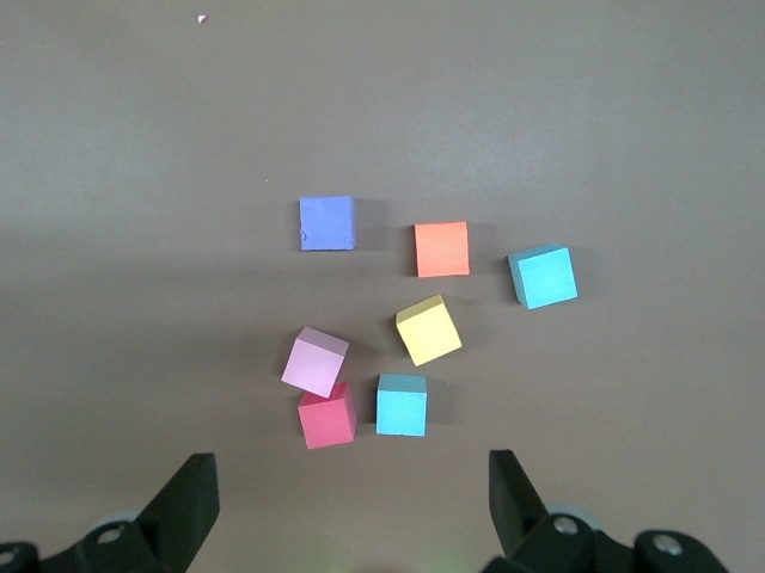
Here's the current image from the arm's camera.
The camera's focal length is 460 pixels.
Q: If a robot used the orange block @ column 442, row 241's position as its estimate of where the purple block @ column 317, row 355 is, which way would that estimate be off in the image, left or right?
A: right
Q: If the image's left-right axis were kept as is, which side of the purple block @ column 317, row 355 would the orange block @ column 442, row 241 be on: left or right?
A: right
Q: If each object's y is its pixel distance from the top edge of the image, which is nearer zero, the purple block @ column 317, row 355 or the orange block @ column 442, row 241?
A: the orange block
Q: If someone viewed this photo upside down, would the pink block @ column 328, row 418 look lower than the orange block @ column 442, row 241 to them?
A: no
